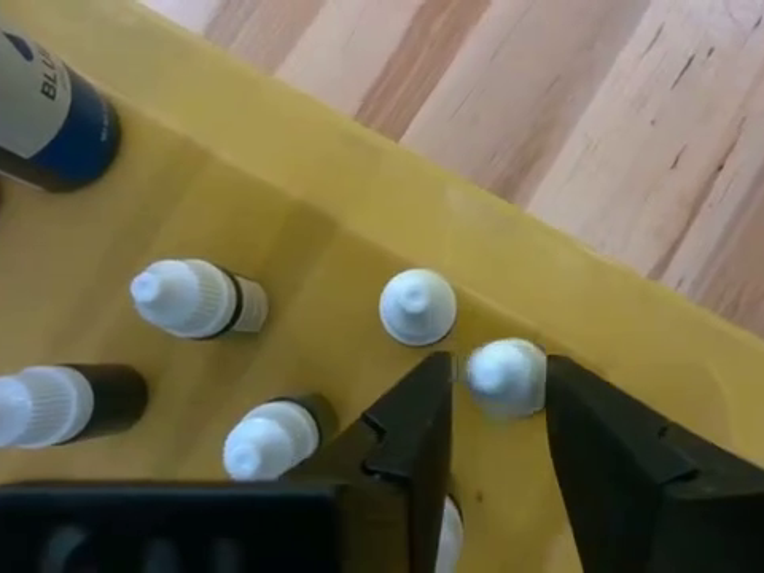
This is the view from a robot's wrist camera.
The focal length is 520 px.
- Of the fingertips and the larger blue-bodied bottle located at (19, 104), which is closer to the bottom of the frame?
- the fingertips
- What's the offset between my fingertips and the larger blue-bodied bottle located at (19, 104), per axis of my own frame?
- 110 mm left, then 56 mm up, then 26 mm forward
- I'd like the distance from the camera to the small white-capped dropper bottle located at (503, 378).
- 119 mm
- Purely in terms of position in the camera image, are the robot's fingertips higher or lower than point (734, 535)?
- higher
